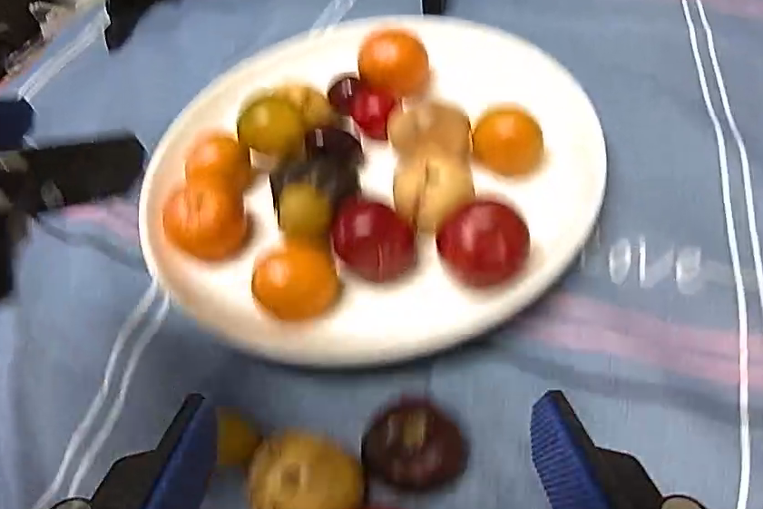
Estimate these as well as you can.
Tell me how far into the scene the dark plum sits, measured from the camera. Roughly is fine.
~20 centimetres.

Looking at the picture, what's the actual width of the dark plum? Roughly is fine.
~4 centimetres.

